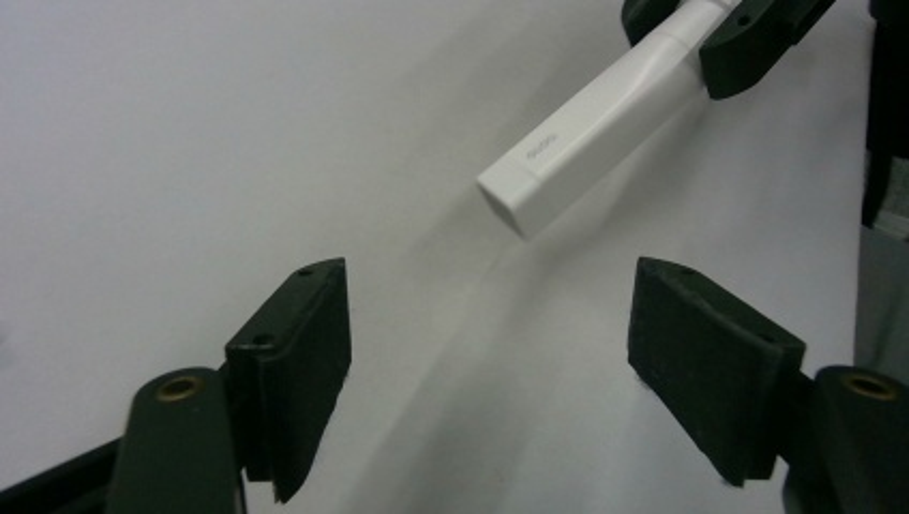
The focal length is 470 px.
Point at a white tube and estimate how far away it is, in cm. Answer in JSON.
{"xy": [597, 127], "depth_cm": 11.1}
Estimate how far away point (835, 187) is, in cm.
19.2
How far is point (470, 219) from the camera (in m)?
0.18
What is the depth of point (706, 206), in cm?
18.4
